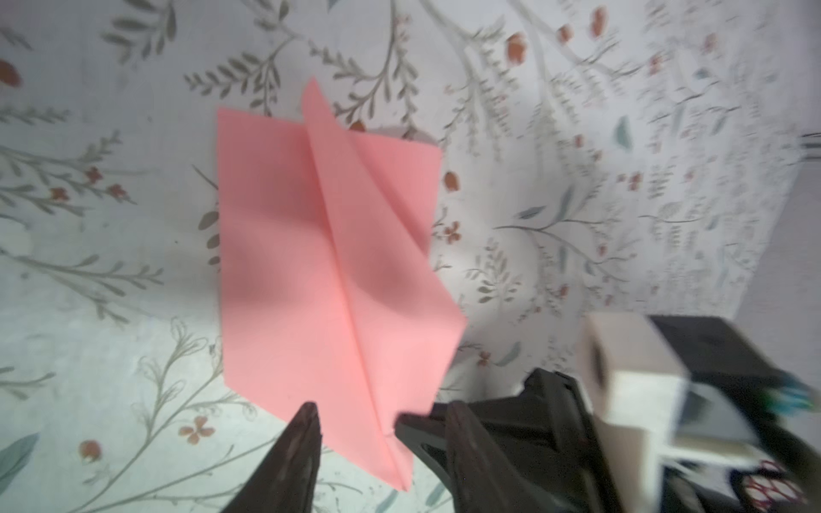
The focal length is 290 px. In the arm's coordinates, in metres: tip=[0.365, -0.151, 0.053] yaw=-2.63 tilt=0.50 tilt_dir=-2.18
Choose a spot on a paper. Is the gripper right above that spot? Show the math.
Paper: pixel (343, 319)
Spot straight below the gripper: (334, 338)
Error right in the picture ≈ 0.004 m
Error up in the picture ≈ 0.009 m
Picture right, in the arm's axes = (cos(yaw), sin(yaw)) = (cos(-2.63), sin(-2.63)) = (-0.872, -0.490)
Picture up, in the arm's axes = (-sin(yaw), cos(yaw)) = (0.490, -0.872)
Move = error right * picture right + error up * picture up = 0.004 * (-0.872, -0.490) + 0.009 * (0.490, -0.872) = (0.001, -0.010) m
New position = tip + move = (0.365, -0.151) + (0.001, -0.010) = (0.366, -0.161) m
Length of the move = sqrt(0.001^2 + (-0.010)^2) = 0.010 m
Lined up (within 0.02 m)? 0.010 < 0.02, so yes
